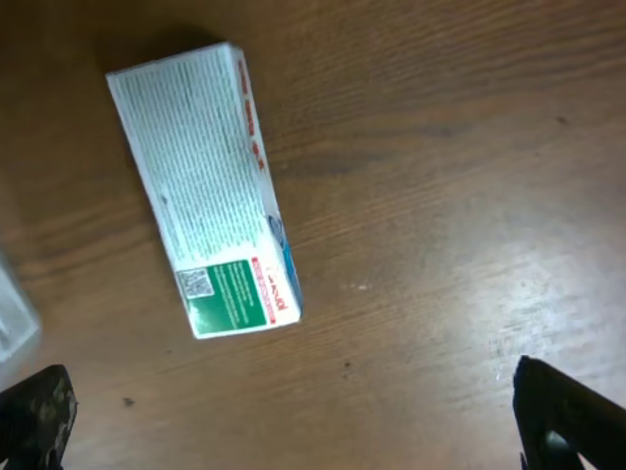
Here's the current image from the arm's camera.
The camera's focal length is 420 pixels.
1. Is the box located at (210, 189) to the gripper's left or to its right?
Left.
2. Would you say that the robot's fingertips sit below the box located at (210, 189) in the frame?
Yes.
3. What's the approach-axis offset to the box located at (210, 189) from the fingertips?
9 centimeters.
